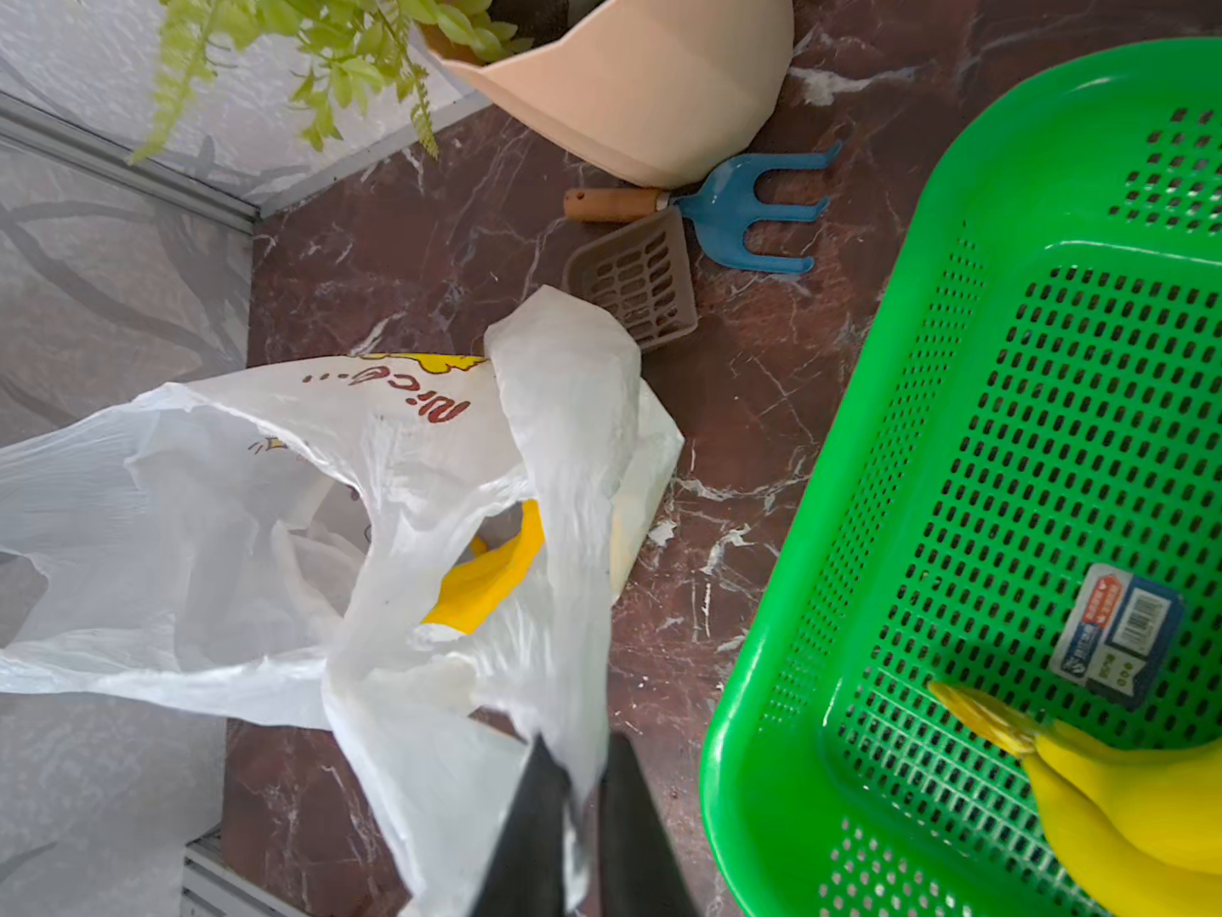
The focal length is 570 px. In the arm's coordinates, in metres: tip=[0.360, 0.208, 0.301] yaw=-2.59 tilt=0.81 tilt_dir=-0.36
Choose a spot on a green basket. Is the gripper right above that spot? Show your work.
Green basket: pixel (1131, 391)
Going straight down, the gripper lands at: (818, 608)
Error right in the image ≈ 0.130 m
Error up in the image ≈ 0.094 m
Image right, in the arm's axes = (cos(yaw), sin(yaw)) = (cos(-2.59), sin(-2.59)) = (-0.852, -0.524)
Image up, in the arm's axes = (-sin(yaw), cos(yaw)) = (0.524, -0.852)
Move = error right * image right + error up * image up = 0.130 * (-0.852, -0.524) + 0.094 * (0.524, -0.852) = (-0.062, -0.148) m
Goal = tip + move = (0.360, 0.208) + (-0.062, -0.148) = (0.298, 0.060) m
Distance to move = sqrt((-0.062)^2 + (-0.148)^2) = 0.160 m
Lined up (within 0.02 m)? 0.160 >= 0.02, so no
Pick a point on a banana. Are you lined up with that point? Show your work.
Banana: pixel (1153, 902)
Going straight down, the gripper lands at: (818, 608)
Error right in the image ≈ 0.104 m
Error up in the image ≈ -0.083 m
Image right, in the arm's axes = (cos(yaw), sin(yaw)) = (cos(-2.59), sin(-2.59)) = (-0.852, -0.524)
Image up, in the arm's axes = (-sin(yaw), cos(yaw)) = (0.524, -0.852)
Move = error right * image right + error up * image up = 0.104 * (-0.852, -0.524) + (-0.083) * (0.524, -0.852) = (-0.132, 0.016) m
Goal = tip + move = (0.360, 0.208) + (-0.132, 0.016) = (0.228, 0.224) m
Distance to move = sqrt((-0.132)^2 + 0.016^2) = 0.133 m
Lined up (within 0.02 m)? 0.133 >= 0.02, so no
